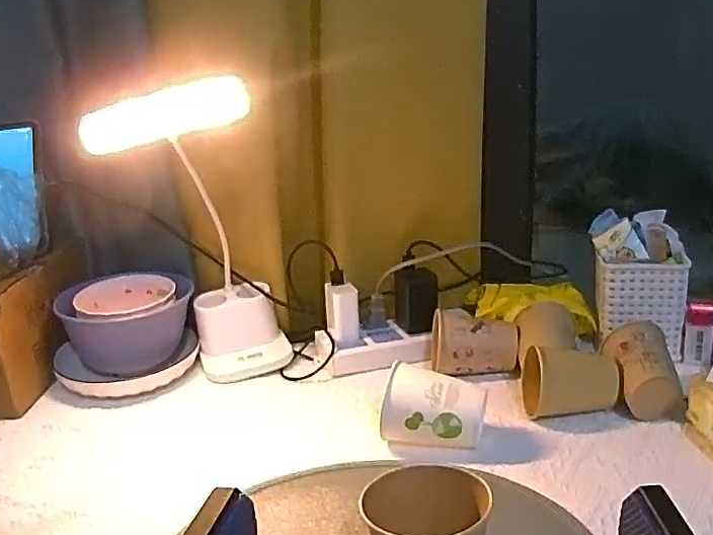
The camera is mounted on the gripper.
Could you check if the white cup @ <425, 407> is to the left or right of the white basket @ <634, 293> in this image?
left
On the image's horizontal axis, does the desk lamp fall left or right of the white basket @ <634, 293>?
left
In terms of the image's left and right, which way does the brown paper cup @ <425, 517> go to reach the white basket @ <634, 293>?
right
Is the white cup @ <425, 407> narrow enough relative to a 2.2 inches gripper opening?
no
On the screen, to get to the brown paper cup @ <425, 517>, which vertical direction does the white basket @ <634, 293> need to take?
down
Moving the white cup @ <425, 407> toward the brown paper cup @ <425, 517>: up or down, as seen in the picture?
down
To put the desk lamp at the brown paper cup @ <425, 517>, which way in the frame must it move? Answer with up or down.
down
